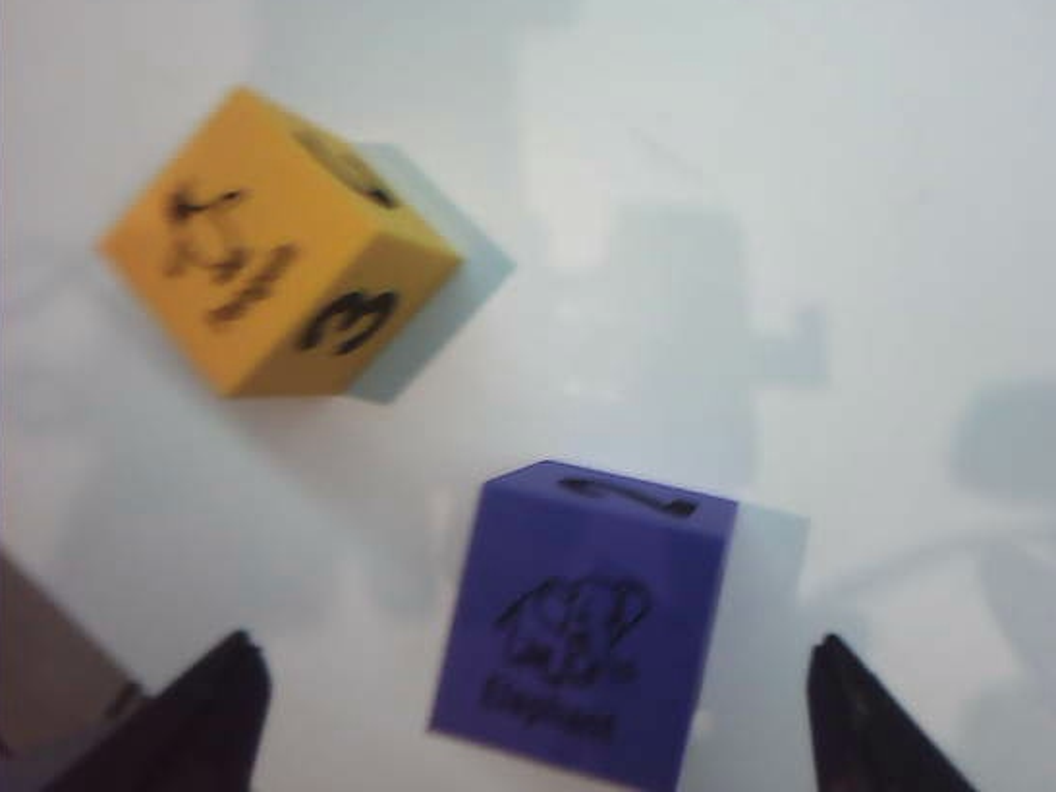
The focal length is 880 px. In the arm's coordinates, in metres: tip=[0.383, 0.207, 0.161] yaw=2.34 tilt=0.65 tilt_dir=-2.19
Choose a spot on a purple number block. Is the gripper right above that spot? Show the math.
Purple number block: pixel (582, 626)
Where the gripper would land: (635, 551)
Gap right in the image ≈ -0.011 m
Gap up in the image ≈ -0.014 m
Image right, in the arm's axes = (cos(yaw), sin(yaw)) = (cos(2.34), sin(2.34)) = (-0.696, 0.718)
Image up, in the arm's axes = (-sin(yaw), cos(yaw)) = (-0.718, -0.696)
Move = gap right × image right + gap up × image up = -0.011 × (-0.696, 0.718) + (-0.014) × (-0.718, -0.696) = (0.018, 0.002) m
New position = tip + move = (0.383, 0.207) + (0.018, 0.002) = (0.401, 0.209) m
Distance to move = √(0.018² + 0.002²) = 0.018 m
Lined up (within 0.02 m)? 0.018 < 0.02, so yes
